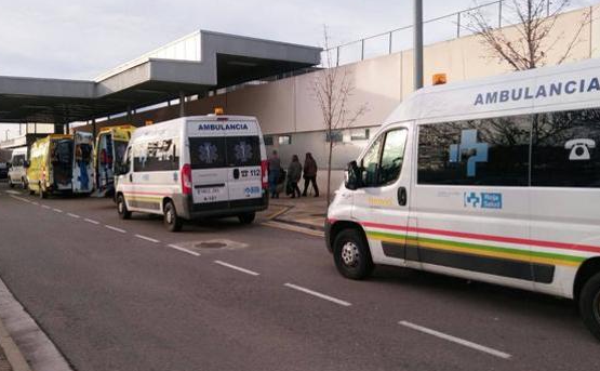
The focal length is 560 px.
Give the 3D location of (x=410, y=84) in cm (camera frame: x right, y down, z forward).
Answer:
(365, -333, 1834)

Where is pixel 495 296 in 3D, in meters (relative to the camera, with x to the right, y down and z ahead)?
(2.35, 1.34, 6.66)

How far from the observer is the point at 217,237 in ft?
39.1

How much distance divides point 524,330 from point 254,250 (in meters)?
5.68

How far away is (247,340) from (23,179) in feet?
103

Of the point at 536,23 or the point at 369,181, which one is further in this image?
the point at 536,23

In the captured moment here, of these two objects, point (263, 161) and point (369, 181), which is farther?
point (263, 161)

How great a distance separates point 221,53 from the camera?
82.4ft

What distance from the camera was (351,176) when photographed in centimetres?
749

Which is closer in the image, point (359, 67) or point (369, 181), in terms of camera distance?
point (369, 181)

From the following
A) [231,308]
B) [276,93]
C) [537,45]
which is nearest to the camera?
[231,308]

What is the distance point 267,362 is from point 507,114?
342 centimetres

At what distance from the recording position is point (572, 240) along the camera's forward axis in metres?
5.12

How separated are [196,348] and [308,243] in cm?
595

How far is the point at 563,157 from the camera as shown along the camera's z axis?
520 cm

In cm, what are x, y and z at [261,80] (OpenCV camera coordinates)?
(-219, -590, 3120)

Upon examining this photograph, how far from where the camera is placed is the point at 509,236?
564 cm

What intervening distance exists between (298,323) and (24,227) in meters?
11.0

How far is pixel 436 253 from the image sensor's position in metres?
6.46

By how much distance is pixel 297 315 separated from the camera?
6.04 m

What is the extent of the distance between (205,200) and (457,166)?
7.28 m

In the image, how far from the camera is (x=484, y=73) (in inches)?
620

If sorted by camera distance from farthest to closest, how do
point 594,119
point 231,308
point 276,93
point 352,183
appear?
point 276,93, point 352,183, point 231,308, point 594,119
